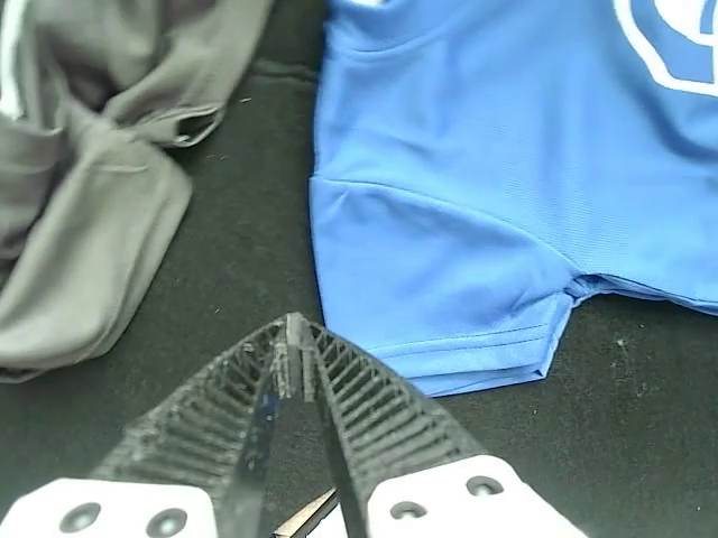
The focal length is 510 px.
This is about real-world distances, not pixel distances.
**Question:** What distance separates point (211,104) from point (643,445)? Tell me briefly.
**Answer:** Between point (211,104) and point (643,445), the distance is 0.275 meters.

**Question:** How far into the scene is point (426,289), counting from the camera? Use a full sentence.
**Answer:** From the viewpoint of this photo, point (426,289) is 0.260 meters away.

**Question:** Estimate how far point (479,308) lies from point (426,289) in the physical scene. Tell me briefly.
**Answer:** Straight-line distance, point (426,289) to point (479,308): 0.028 meters.

